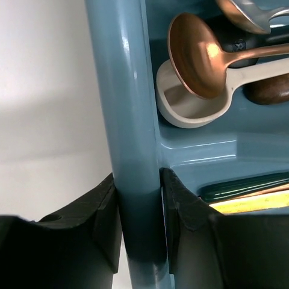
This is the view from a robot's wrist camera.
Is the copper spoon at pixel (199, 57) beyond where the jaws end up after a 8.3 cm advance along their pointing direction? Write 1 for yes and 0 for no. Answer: 0
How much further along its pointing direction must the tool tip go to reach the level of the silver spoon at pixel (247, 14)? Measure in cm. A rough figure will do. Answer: 7 cm
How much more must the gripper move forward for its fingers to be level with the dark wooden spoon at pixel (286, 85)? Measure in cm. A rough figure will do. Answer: 6 cm
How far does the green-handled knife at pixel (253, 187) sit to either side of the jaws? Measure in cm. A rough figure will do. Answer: right by 9 cm
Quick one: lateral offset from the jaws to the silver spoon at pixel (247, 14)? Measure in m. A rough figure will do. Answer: right by 0.06 m
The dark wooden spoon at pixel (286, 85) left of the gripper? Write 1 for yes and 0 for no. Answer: 0
